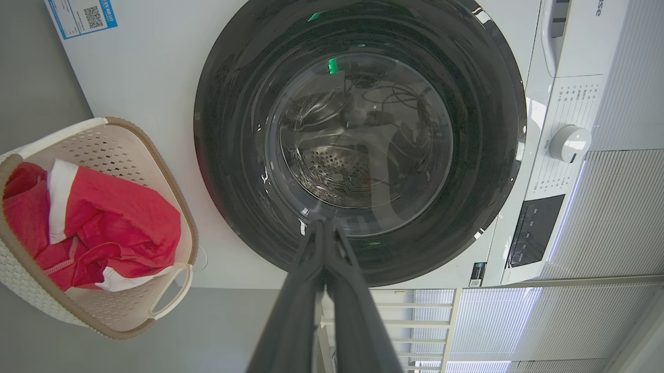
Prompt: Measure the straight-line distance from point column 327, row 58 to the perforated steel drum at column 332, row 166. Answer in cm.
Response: 16.7 cm

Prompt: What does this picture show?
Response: A gripper in front of a white front-loading washing machine, with a basket of red and white fabric beside it.

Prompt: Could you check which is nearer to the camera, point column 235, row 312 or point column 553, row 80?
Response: Point column 553, row 80

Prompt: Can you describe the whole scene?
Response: The view is turned on its side and shows a white front-loading washing machine with a dark round door, a dial and a dark display panel. A light-coloured basket holding red and white fabric is next to it, and dark gripper fingers reach in from the bottom edge. A pale rack and ribbed, light-coloured panels can be seen in the background.

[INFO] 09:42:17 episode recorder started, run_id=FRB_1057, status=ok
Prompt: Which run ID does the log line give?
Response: FRB_1057

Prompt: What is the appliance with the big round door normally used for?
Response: Washing clothes

